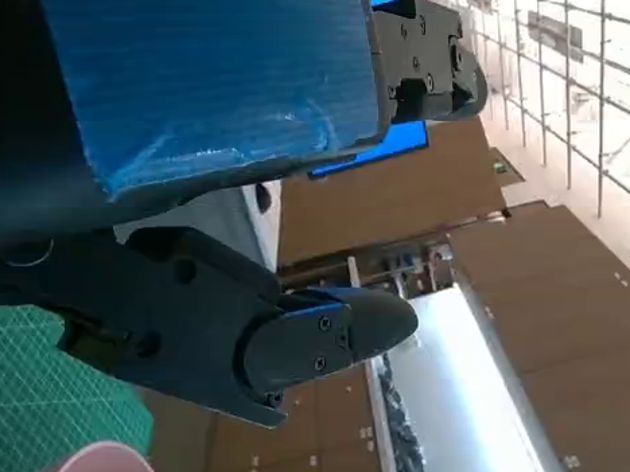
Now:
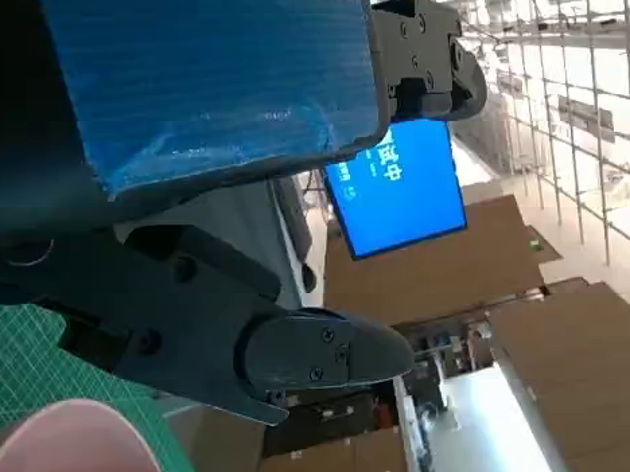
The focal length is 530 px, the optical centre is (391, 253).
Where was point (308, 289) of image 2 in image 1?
[263, 210]
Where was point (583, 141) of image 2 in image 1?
[551, 61]
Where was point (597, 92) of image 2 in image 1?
[568, 7]
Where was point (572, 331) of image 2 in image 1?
[531, 253]
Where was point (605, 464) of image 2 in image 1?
[555, 379]
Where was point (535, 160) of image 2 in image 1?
[501, 80]
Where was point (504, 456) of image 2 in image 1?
[461, 372]
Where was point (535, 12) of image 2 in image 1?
out of view
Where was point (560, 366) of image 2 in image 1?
[518, 287]
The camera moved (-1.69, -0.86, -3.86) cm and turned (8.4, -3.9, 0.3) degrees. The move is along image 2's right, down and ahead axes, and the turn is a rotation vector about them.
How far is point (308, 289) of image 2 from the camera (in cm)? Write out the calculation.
Same point in image 1: (263, 210)
Lens distortion: small
Corrected for the turn = (263, 210) rotated by (-8.4, 3.9, -0.3) degrees = (301, 288)
Shift in x = 301 - 308 = -7 px, too small to triangulate
Depth ~ 140.2 cm
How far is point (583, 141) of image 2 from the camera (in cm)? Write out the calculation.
Same point in image 1: (551, 61)
Lens distortion: small
Corrected for the turn = (551, 61) rotated by (-8.4, 3.9, -0.3) degrees = (583, 141)
Shift in x = 583 - 583 = 0 px, too small to triangulate
Depth ~ 464.4 cm
